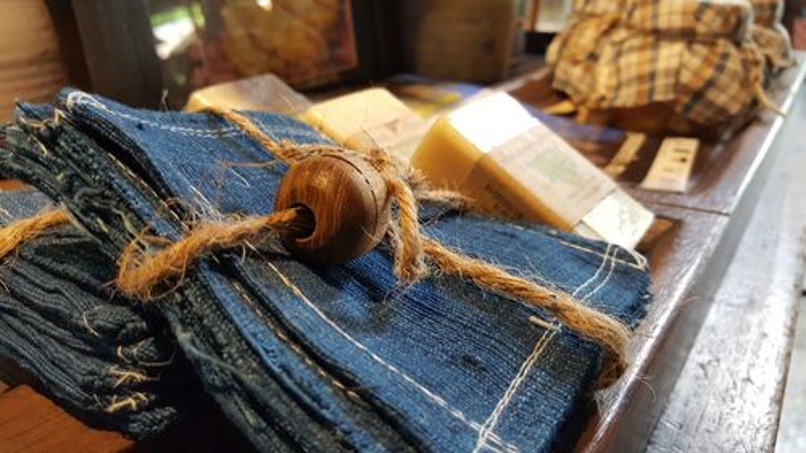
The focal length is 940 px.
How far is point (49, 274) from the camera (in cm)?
22.4
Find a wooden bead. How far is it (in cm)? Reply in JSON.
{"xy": [336, 208], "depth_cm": 20.6}
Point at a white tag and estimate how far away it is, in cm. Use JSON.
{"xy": [673, 165], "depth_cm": 38.8}
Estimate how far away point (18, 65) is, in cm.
33.0
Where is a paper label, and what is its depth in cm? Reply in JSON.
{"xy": [553, 173], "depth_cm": 29.7}
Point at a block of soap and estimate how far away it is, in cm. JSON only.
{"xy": [527, 173], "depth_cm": 29.0}
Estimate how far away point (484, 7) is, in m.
0.501
